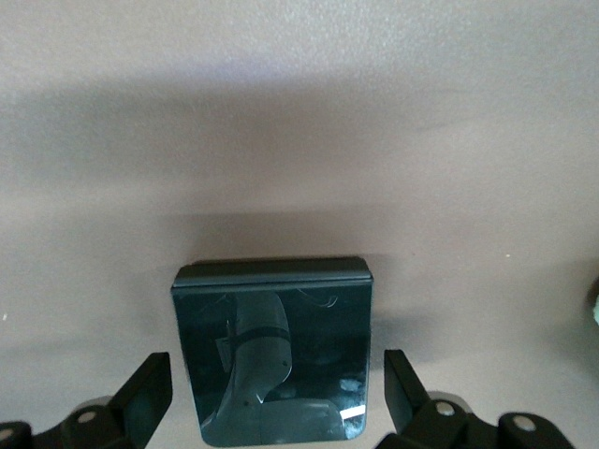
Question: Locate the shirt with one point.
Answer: I'd need a view that shows the shirt, and this one doesn't.

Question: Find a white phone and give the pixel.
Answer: I can't answer that: there isn't a white phone in the photo.

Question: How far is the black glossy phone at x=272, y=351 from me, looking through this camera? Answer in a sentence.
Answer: Along the camera's viewing axis, the black glossy phone at x=272, y=351 is 0.135 m out.

